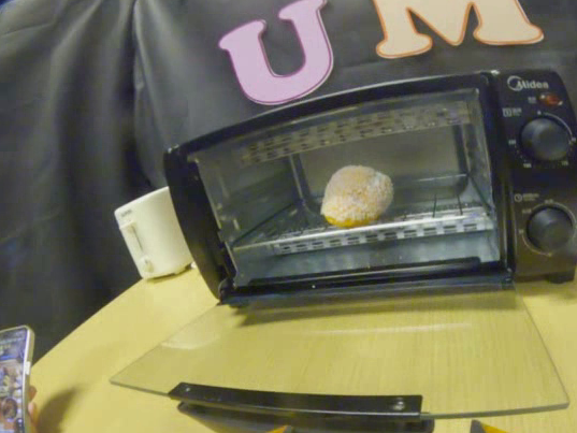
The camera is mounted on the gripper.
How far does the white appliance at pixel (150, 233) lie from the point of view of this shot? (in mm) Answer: 557 mm.
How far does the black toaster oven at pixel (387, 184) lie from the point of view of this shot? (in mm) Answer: 293 mm.
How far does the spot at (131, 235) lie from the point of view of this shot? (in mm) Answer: 571 mm.
